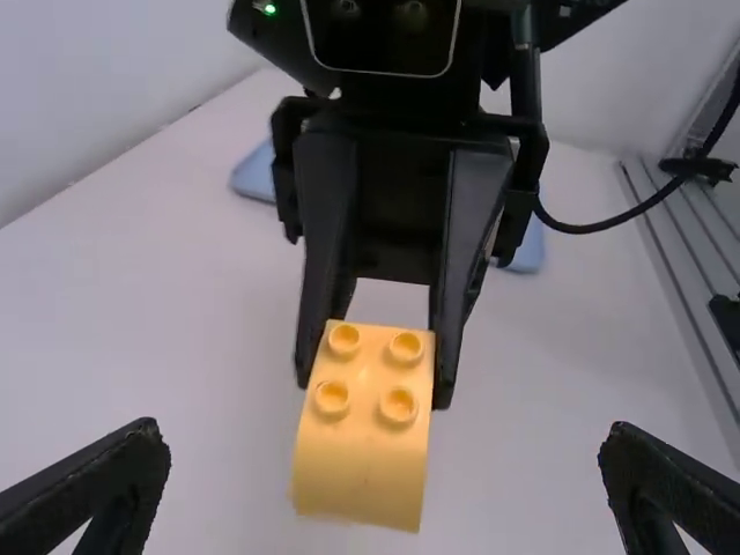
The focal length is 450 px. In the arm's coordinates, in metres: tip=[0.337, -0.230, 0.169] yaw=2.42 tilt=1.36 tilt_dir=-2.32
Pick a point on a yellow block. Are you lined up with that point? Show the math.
Yellow block: pixel (364, 429)
Spot straight below the gripper: (377, 469)
Gap right in the image ≈ -0.003 m
Gap up in the image ≈ 0.008 m
Image right, in the arm's axes = (cos(yaw), sin(yaw)) = (cos(2.42), sin(2.42)) = (-0.751, 0.661)
Image up, in the arm's axes = (-sin(yaw), cos(yaw)) = (-0.661, -0.751)
Move = gap right × image right + gap up × image up = -0.003 × (-0.751, 0.661) + 0.008 × (-0.661, -0.751) = (-0.003, -0.008) m
New position = tip + move = (0.337, -0.230) + (-0.003, -0.008) = (0.334, -0.238) m
Distance to move = √((-0.003)² + (-0.008)²) = 0.009 m
Lined up (within 0.02 m)? 0.009 < 0.02, so yes
